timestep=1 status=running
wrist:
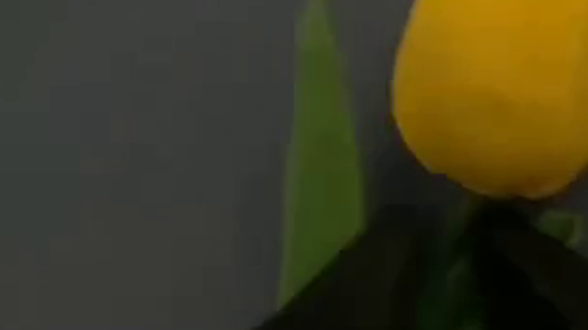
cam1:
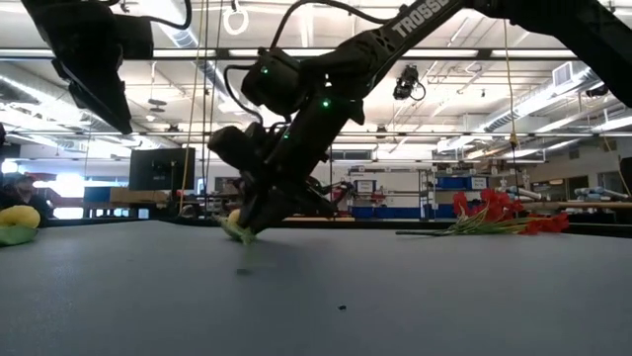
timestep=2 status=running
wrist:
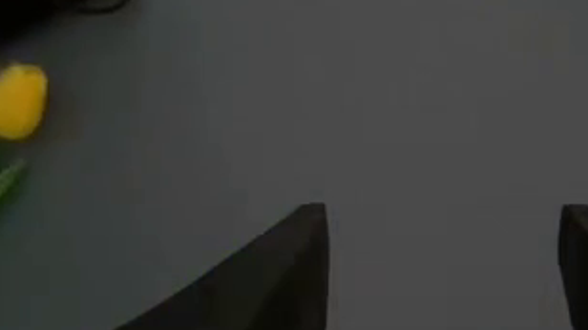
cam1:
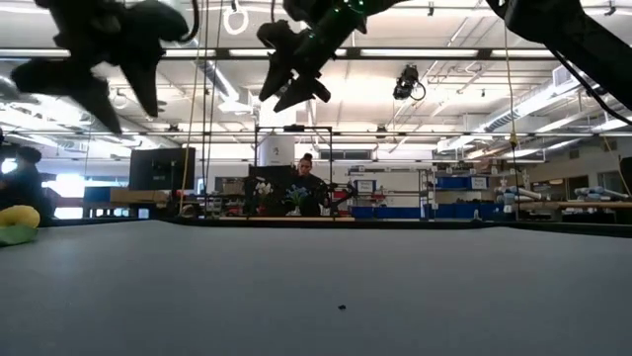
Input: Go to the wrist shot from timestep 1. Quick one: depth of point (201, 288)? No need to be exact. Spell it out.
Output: thirteen centimetres
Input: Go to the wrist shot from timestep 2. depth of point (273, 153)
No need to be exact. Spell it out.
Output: thirty-seven centimetres
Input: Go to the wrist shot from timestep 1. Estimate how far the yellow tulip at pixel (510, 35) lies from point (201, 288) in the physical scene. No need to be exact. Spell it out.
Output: eight centimetres
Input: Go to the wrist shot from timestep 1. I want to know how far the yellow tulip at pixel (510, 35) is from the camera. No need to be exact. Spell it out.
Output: eight centimetres
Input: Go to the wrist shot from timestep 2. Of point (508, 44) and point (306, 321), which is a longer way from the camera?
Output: point (508, 44)
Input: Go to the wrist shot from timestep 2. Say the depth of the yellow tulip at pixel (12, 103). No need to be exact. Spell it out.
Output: forty centimetres
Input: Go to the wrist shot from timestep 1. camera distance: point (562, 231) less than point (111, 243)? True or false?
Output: true
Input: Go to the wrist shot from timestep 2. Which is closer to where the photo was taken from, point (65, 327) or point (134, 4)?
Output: point (65, 327)
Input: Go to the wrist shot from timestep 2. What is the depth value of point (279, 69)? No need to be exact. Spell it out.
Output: thirty-nine centimetres
